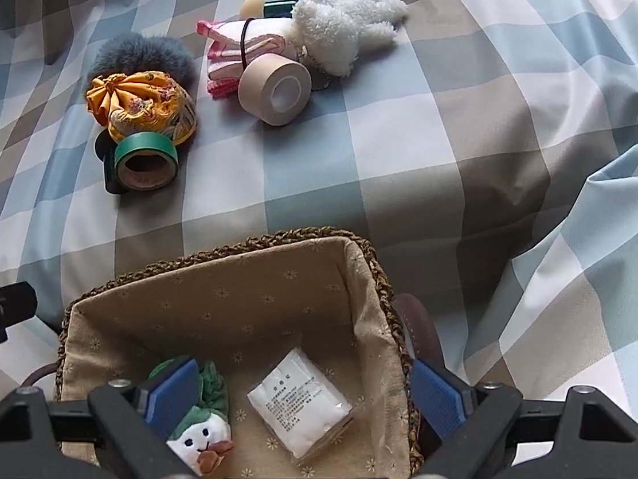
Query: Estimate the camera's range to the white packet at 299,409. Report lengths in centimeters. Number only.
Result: 27.1
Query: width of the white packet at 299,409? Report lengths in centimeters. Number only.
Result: 6.2
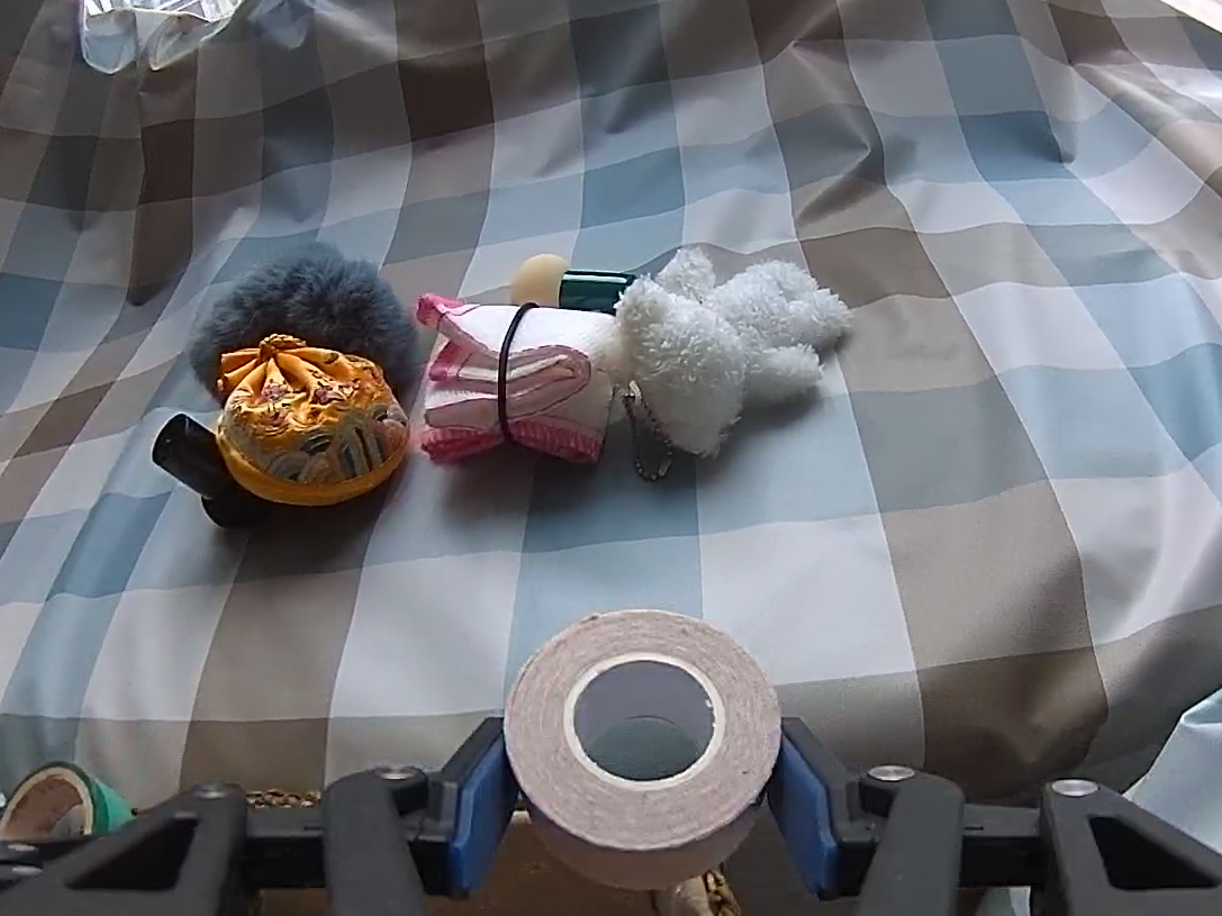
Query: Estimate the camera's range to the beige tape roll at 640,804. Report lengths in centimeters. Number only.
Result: 12.8
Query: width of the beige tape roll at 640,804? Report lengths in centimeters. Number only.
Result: 4.5
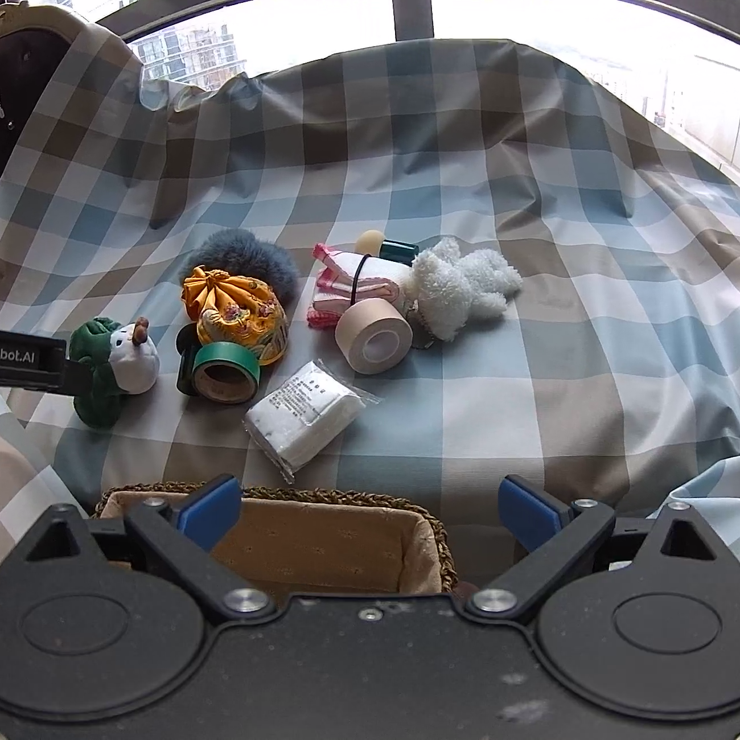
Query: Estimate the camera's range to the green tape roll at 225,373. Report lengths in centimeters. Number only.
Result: 28.6
